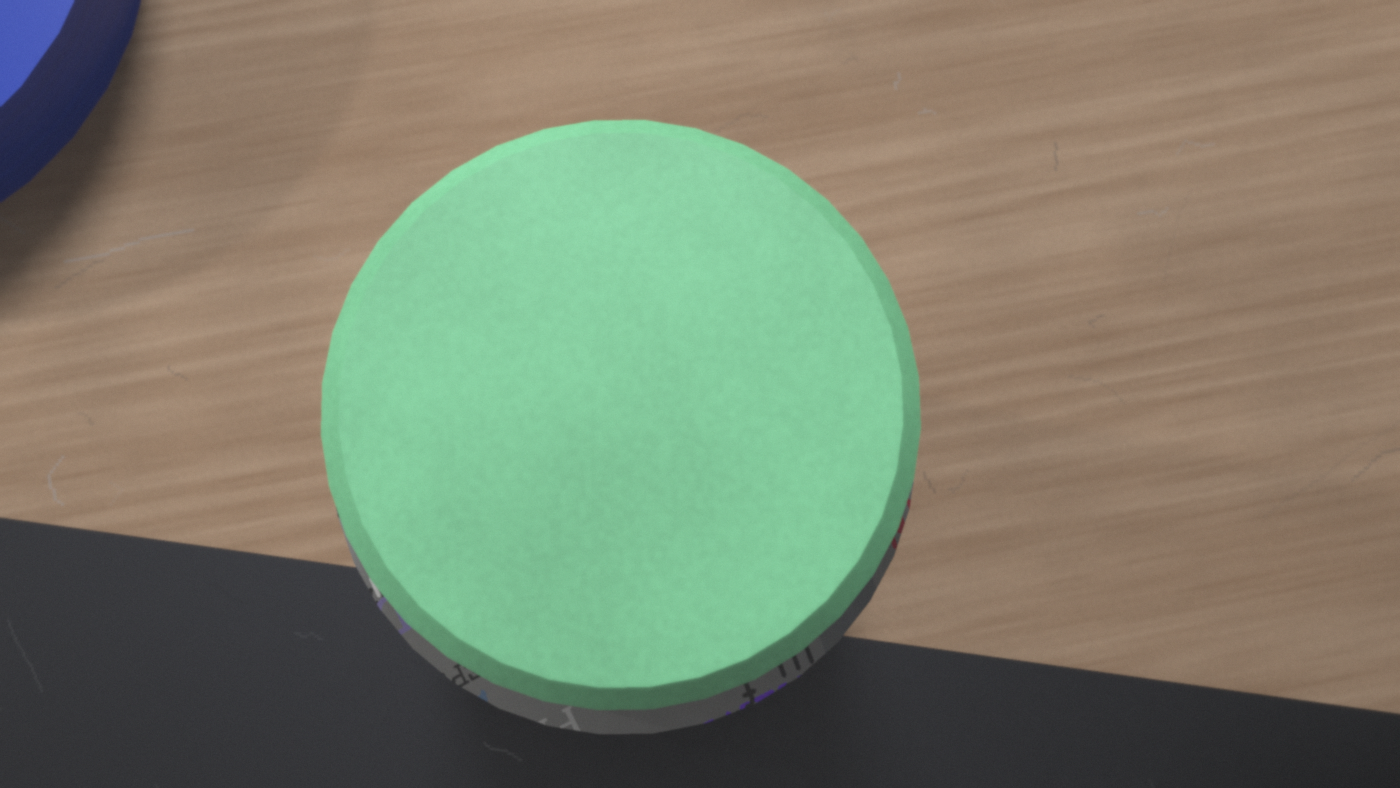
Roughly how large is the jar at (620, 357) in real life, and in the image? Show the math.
True size ≈ 6.1 cm
Opposite edges: (620, 120), (620, 733)
Size in pixels = 733 − 120 = 613 px
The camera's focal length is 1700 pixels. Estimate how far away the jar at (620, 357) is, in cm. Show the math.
Distance from the camera = focal length × true size ÷ size in pixels = 1700 × 6.1 ÷ 613 = 16.9 cm
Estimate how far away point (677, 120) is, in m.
0.29
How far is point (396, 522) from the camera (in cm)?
15.6
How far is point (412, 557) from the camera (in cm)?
15.6
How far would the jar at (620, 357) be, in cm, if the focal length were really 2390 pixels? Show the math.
Distance from the camera = focal length × true size ÷ size in pixels = 2390 × 6.1 ÷ 613 = 23.8 cm
